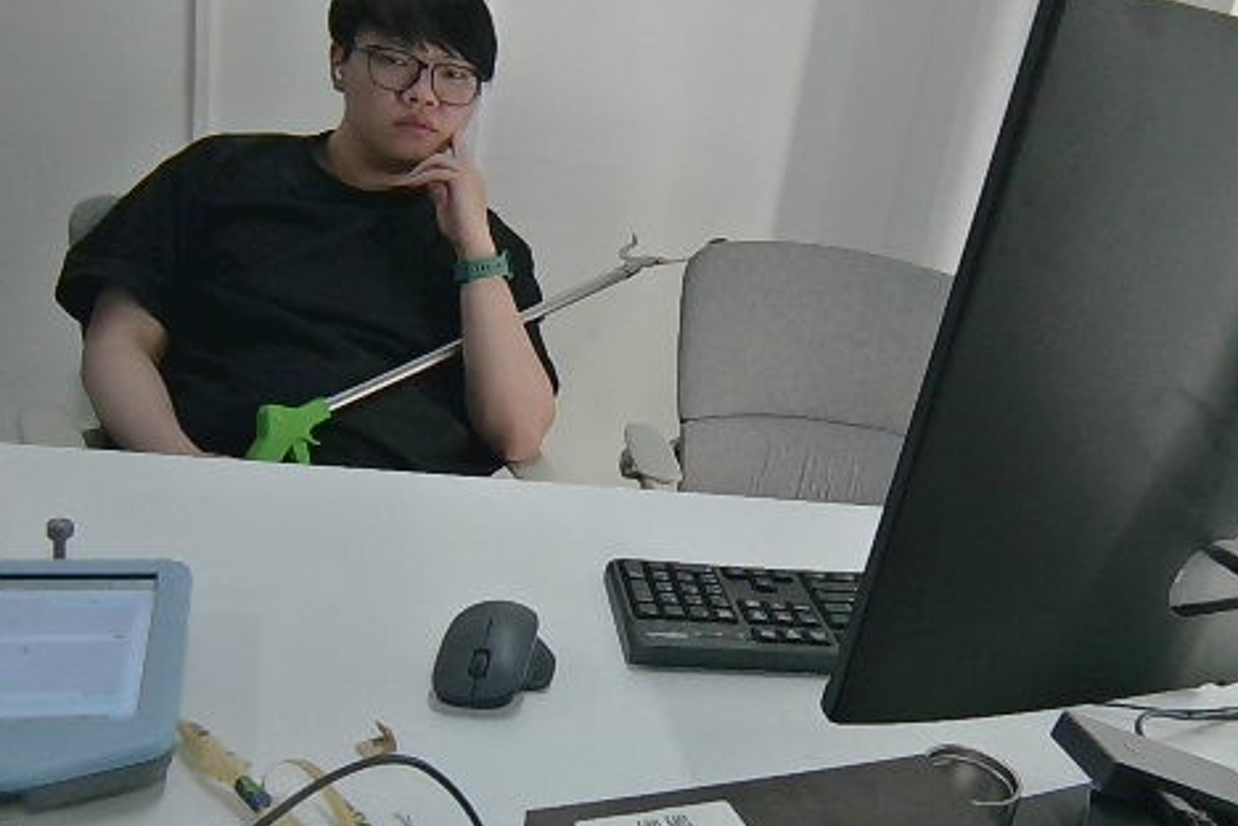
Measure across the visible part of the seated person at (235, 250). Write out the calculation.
Actual size ≈ 50.9 cm
Opposite edges: (58, 282), (488, 205)
Size in the image = √((488 - 58)² + (282 - 205)²) = 437 px
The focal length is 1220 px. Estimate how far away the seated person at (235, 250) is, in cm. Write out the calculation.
Distance = focal length · actual size / size in the image = 1220 · 50.9 / 437 = 142.1 cm
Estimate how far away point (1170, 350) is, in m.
0.512
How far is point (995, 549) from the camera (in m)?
0.527
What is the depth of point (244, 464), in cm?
101.8
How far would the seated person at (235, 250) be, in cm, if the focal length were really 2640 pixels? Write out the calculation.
Distance = focal length · actual size / size in the image = 2640 · 50.9 / 437 = 307.5 cm
